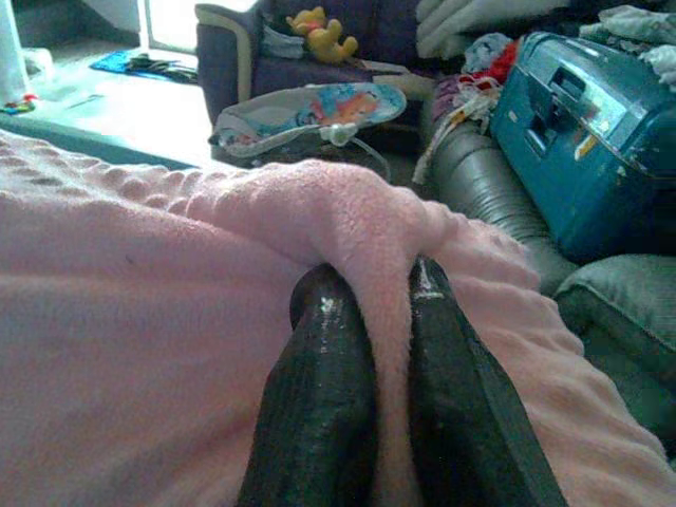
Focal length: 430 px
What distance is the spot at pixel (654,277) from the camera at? 517 mm
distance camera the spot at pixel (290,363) 62 mm
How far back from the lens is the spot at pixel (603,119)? 661 mm
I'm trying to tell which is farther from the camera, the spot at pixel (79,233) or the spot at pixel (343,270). the spot at pixel (79,233)
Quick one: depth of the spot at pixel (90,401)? 87 mm
